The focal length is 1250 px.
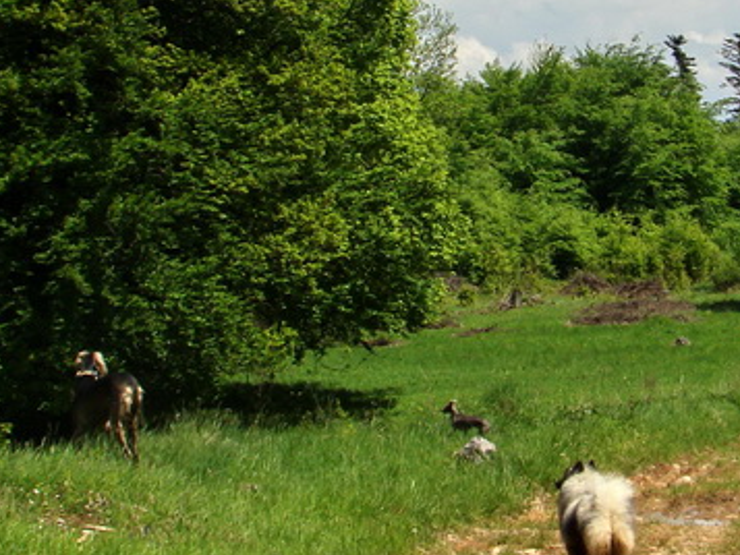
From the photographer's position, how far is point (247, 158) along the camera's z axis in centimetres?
1975

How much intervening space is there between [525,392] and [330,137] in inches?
297

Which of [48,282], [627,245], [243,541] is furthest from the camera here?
[627,245]

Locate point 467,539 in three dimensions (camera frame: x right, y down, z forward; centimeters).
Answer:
(103, 270, 1323)

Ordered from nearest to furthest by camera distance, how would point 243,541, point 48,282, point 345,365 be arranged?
point 243,541 < point 48,282 < point 345,365

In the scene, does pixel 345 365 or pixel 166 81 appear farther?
pixel 345 365

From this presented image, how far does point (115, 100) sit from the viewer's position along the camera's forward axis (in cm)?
1890

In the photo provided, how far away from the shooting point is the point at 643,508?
50.1ft

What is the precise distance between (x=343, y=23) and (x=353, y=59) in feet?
2.67

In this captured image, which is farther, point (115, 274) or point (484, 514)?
point (115, 274)

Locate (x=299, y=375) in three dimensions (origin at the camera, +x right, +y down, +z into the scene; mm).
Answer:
(-1720, 2456, 32759)

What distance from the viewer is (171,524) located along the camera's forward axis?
1151 centimetres

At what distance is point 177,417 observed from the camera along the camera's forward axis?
1906 cm

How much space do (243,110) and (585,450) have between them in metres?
7.47

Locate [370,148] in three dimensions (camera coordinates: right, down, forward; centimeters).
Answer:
(1, -242, 2336)

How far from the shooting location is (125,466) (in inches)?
512

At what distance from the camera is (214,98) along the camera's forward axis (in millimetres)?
19399

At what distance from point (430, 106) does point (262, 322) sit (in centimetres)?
1849

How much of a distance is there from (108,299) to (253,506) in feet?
21.3

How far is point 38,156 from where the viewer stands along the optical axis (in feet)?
58.6

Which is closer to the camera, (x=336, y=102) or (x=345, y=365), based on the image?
(x=336, y=102)

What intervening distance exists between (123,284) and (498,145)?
5624 centimetres

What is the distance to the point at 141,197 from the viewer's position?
18614 mm
